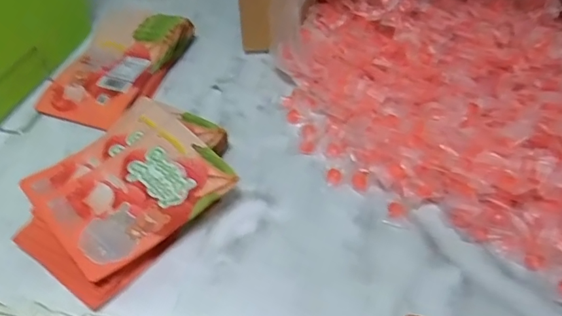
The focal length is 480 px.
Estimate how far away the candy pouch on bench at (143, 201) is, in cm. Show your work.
Endpoints: (57, 238), (201, 137)
Actual size ~ 23.0 cm
Apparent size = sqrt((201 - 57)**2 + (238 - 137)**2) = 176 px
Depth = focal length * actual size / apparent size = 480 * 23.0 / 176 = 62.7 cm
